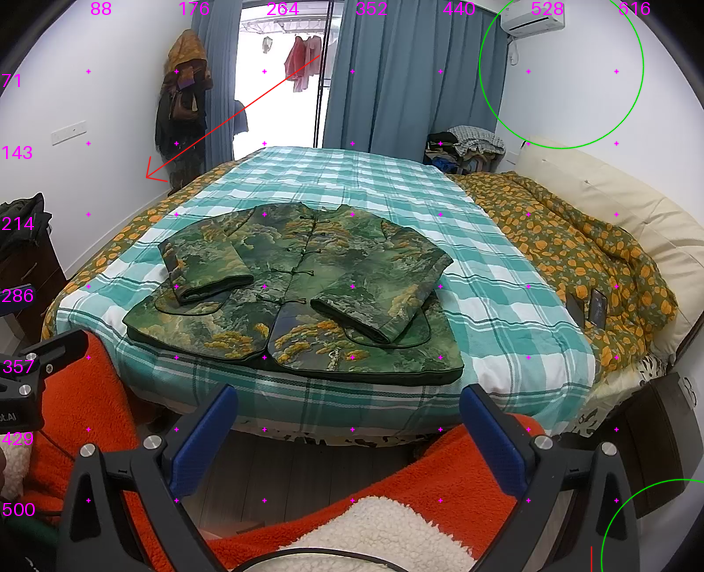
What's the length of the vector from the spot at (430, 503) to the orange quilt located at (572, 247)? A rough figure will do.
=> 98 cm or so.
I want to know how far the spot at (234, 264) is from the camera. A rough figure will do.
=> Depth: 46 cm.
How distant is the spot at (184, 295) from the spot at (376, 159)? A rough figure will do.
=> Somewhere around 156 cm.
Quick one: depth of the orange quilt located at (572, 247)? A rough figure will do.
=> Somewhere near 71 cm.
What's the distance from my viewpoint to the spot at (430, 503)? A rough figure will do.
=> 18 cm, roughly.
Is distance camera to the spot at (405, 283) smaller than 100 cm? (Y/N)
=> Y
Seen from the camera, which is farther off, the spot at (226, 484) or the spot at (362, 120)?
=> Looks like the spot at (362, 120).
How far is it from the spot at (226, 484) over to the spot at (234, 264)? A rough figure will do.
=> It's about 58 cm.
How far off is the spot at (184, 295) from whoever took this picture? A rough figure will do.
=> Roughly 38 cm from the viewpoint.
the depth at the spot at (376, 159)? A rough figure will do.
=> I'd estimate 157 cm.
